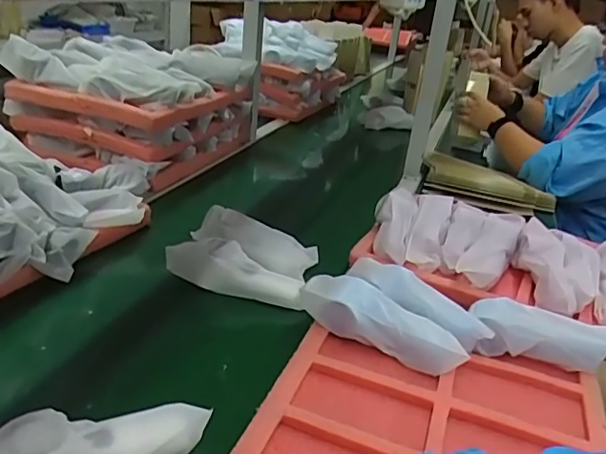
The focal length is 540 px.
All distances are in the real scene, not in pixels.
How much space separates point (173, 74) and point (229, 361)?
0.618 metres

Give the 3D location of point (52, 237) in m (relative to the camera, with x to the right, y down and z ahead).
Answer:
(-0.339, 0.015, 0.728)

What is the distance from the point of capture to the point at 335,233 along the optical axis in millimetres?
1895

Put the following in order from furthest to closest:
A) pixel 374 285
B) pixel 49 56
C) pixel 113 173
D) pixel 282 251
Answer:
pixel 49 56
pixel 113 173
pixel 282 251
pixel 374 285

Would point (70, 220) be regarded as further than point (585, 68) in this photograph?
No

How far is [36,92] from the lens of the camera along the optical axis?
1.011 metres

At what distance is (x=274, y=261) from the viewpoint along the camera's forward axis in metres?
0.804

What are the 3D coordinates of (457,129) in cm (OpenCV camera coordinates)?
(45.0, -28.4, 156.3)

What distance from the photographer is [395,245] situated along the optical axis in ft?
2.730

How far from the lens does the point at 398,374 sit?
60.7 cm

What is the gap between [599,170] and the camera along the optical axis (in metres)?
1.246

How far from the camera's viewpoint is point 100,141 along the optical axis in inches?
40.57

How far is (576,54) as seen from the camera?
243.8cm

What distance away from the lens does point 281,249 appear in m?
0.828

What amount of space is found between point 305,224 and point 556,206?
82.9 cm

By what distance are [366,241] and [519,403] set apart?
349 mm

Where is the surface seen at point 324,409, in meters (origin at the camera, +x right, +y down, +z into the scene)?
(0.023, 0.192, 0.565)

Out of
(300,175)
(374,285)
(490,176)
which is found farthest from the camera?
(300,175)

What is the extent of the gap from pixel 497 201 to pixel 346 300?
2.523 feet

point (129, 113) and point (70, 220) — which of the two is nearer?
point (70, 220)

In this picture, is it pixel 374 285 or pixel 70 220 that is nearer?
pixel 374 285

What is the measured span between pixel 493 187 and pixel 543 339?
70.2 cm

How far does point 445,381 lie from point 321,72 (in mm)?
1321
